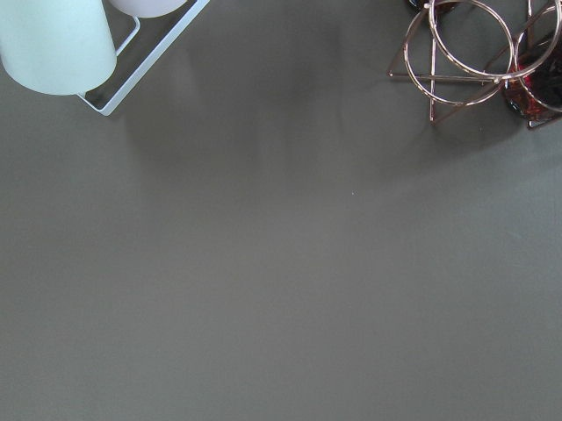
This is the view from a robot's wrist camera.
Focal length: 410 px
sensor-to-pixel 284,104 distance (cm): 38.6
distance pixel 363,20 to pixel 284,104 (cm): 11.0
distance from camera to pixel 363,20 (cm): 38.8
